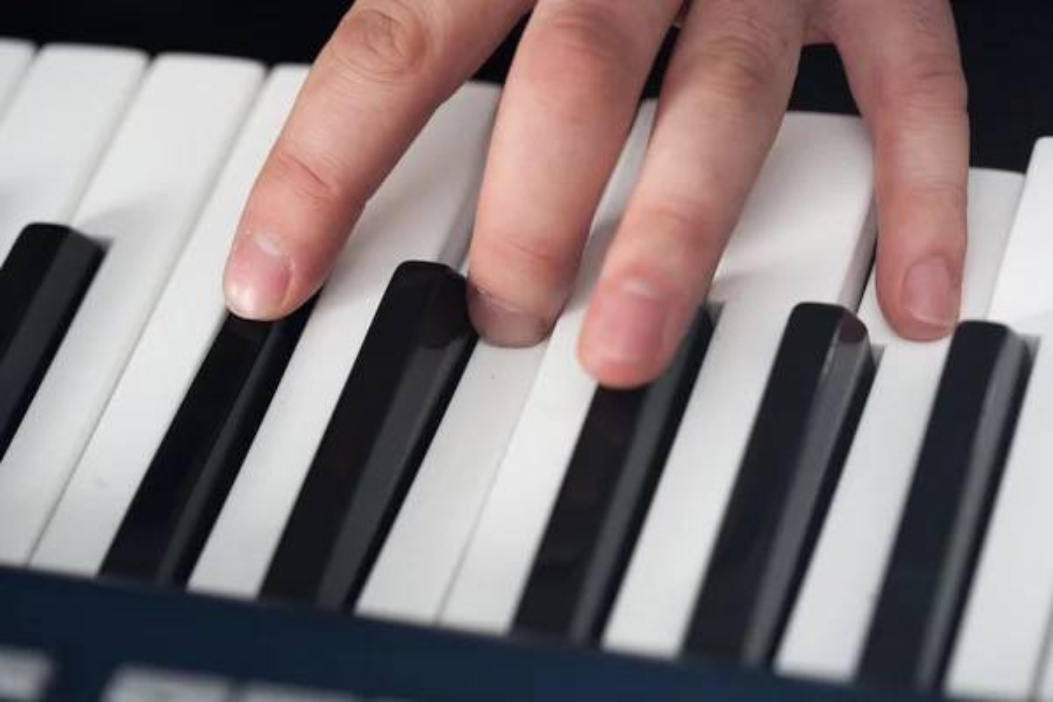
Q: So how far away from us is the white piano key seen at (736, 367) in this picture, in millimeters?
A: Looks like 454 millimeters.
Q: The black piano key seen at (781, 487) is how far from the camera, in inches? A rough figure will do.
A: Around 17 inches.
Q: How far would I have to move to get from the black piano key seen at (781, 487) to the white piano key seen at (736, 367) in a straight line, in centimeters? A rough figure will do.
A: Looks like 3 centimeters.
